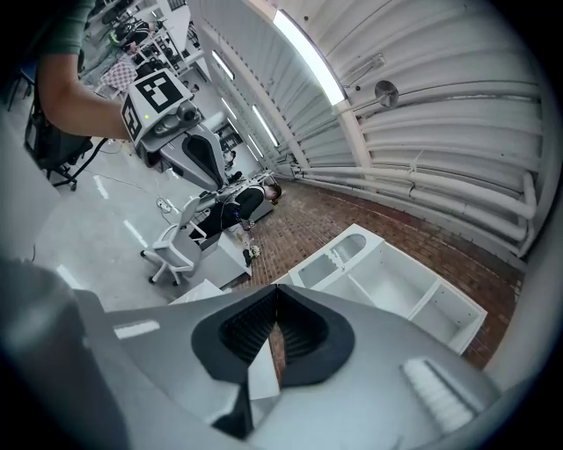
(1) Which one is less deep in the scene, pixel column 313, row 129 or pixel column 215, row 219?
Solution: pixel column 215, row 219
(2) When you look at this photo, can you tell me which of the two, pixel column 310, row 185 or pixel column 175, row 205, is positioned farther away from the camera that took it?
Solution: pixel column 310, row 185
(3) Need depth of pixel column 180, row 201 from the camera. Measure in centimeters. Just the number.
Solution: 230
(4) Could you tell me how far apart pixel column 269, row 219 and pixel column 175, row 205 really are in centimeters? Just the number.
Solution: 186
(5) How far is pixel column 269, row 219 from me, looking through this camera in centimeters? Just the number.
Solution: 276
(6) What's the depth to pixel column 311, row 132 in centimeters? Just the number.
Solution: 223
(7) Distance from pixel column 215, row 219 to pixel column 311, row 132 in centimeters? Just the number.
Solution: 228
